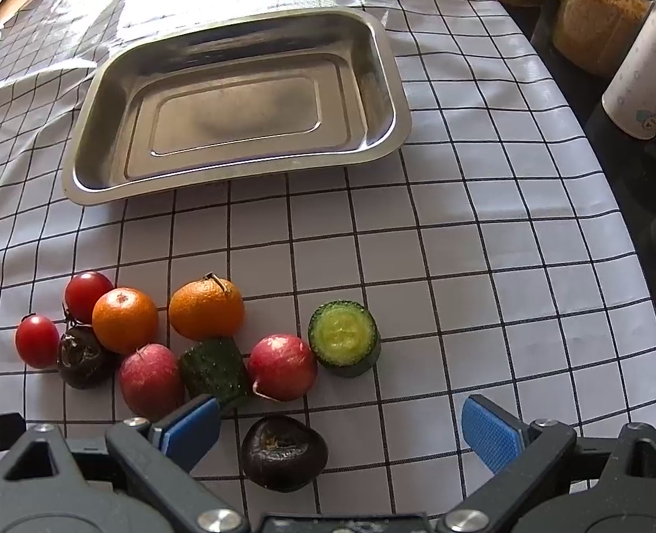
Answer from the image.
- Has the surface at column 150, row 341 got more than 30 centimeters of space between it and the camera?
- no
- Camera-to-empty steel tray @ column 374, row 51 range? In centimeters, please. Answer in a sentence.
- The distance between the camera and the empty steel tray @ column 374, row 51 comes out to 30.6 centimeters.
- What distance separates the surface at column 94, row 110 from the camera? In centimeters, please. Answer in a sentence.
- The surface at column 94, row 110 appears at a camera distance of 29.8 centimeters.
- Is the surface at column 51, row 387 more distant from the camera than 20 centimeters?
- yes
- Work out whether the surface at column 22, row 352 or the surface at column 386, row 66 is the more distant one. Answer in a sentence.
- Comparing how far the surface at column 22, row 352 and the surface at column 386, row 66 are from the camera, the farther is the surface at column 386, row 66.
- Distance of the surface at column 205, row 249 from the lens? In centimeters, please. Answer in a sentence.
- The photo places the surface at column 205, row 249 at a depth of 27.2 centimeters.
